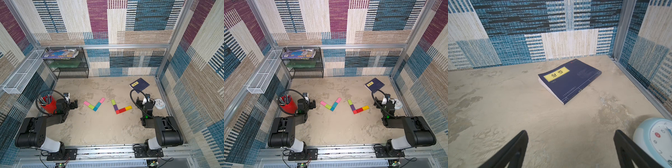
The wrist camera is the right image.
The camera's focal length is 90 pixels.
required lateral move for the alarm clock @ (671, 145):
right
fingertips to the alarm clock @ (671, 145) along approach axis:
4 cm
